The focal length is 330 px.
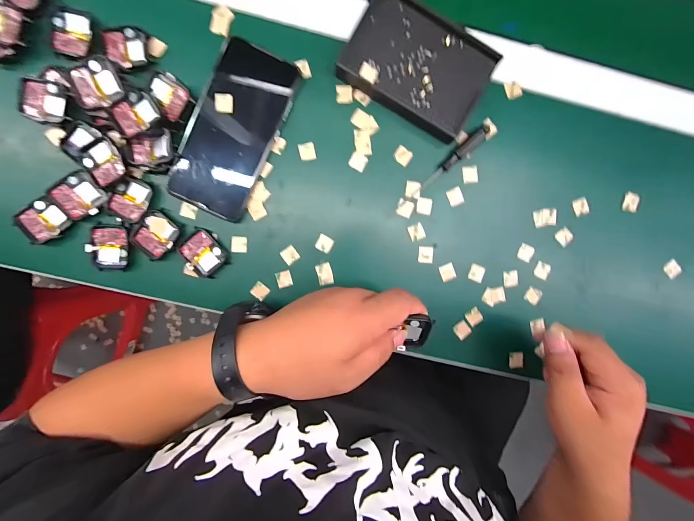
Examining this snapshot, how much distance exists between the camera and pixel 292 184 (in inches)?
13.15

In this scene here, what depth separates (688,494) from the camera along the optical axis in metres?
0.822

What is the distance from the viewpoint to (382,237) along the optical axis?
343mm

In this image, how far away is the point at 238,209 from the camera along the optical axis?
32.1cm

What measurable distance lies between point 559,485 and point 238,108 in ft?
1.604

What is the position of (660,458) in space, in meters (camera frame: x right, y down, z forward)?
(1.084, 0.682, 1.124)

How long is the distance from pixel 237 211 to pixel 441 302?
0.231 m

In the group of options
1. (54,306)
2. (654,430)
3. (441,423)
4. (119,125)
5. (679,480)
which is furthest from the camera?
(654,430)

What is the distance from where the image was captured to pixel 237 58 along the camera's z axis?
31.1 centimetres

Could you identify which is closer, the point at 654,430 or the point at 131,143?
the point at 131,143

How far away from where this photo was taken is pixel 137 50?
0.311 metres

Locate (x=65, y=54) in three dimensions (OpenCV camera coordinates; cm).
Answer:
(-26.7, -19.5, 30.9)

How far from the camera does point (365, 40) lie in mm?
310

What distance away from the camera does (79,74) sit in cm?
29.1

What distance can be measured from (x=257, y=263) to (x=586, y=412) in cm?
31.9

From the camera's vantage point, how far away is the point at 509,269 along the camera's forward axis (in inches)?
13.85

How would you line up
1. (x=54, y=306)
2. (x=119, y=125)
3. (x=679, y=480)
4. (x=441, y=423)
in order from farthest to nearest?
1. (x=679, y=480)
2. (x=54, y=306)
3. (x=441, y=423)
4. (x=119, y=125)

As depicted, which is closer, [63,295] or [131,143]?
[131,143]

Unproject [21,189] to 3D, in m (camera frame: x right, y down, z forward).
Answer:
(-0.333, -0.073, 0.333)

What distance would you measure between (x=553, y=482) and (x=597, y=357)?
16.5 centimetres

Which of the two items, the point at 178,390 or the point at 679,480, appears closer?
the point at 178,390

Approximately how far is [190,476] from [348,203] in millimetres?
256

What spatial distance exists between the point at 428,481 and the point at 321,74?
1.301 ft
